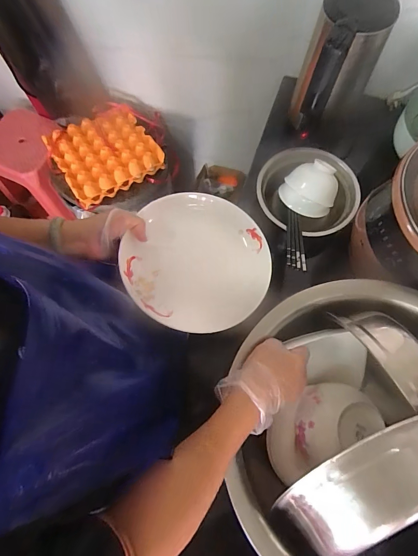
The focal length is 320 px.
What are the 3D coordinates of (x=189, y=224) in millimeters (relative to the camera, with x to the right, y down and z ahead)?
(-32, -88, 532)

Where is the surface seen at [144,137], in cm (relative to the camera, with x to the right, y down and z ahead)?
(-21.4, -46.6, 107.1)

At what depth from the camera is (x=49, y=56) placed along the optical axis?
0.961m

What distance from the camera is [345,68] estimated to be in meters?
0.616

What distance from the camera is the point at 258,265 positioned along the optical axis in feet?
1.693

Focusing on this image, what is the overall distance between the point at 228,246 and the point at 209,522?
532mm

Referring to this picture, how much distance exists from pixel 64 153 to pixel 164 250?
2.513 feet

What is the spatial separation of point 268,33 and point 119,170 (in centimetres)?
56.0

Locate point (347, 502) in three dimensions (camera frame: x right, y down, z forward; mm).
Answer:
(152, 247, 355)

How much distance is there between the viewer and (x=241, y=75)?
913 mm

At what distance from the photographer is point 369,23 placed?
54.4 centimetres

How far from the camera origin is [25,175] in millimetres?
1246

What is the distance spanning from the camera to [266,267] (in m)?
0.513

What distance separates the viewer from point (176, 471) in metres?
0.349

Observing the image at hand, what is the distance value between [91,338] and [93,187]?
83.1 cm

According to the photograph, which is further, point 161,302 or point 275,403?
point 161,302

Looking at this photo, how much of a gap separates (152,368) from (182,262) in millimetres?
194

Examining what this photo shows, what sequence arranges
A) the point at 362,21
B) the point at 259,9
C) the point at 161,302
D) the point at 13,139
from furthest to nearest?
the point at 13,139, the point at 259,9, the point at 362,21, the point at 161,302

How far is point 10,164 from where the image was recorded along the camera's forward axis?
4.235ft

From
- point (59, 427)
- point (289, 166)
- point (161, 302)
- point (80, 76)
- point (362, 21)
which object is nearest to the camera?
point (59, 427)

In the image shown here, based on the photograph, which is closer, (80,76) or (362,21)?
(362,21)

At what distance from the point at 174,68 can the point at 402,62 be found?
2.039 feet

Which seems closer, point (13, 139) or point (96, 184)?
point (96, 184)
